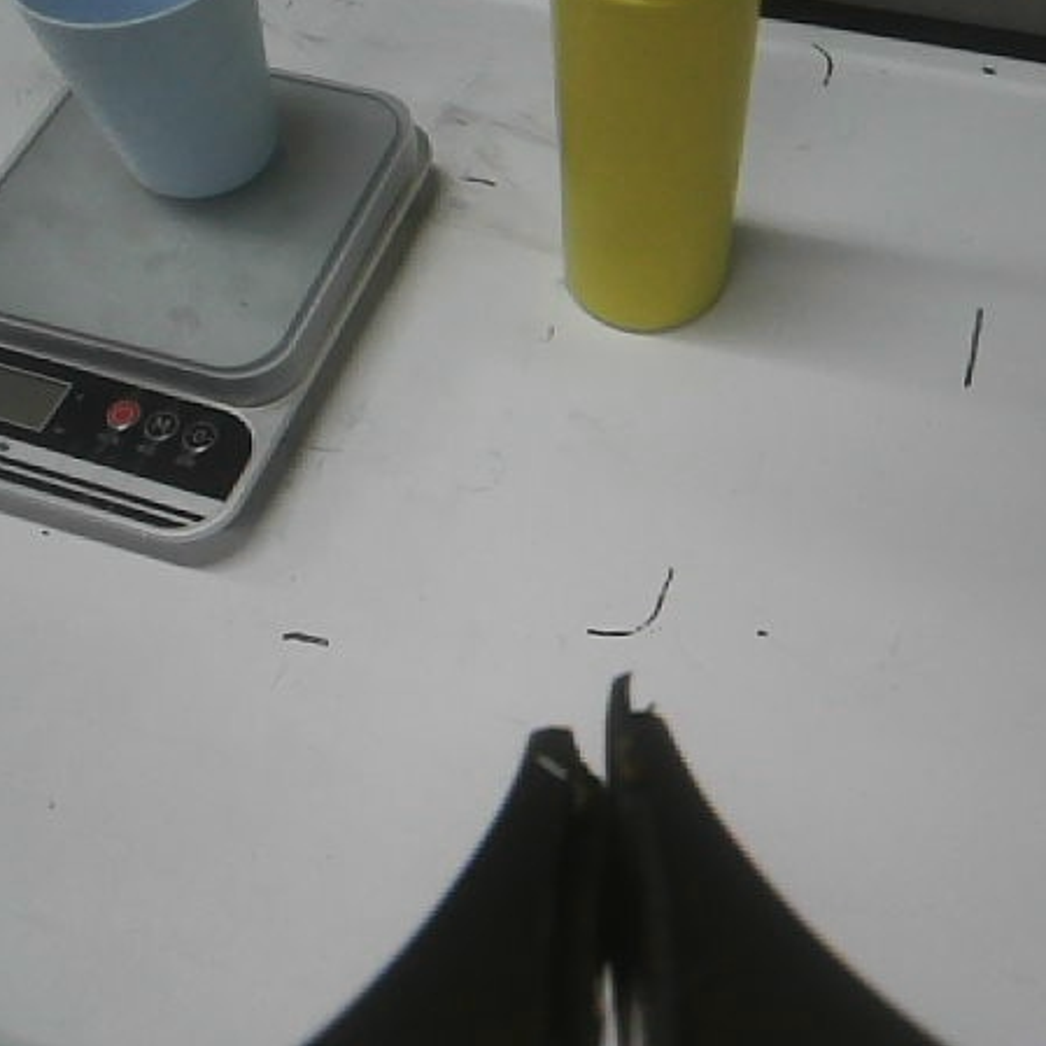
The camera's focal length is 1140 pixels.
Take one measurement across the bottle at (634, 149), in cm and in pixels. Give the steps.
Actual size ~ 5.8 cm
Edge pixels: (562, 149), (739, 149)
Size in pixels = 739 - 562 = 177 px
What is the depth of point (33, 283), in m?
0.41
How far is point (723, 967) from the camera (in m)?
0.07
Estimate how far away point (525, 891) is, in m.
0.08
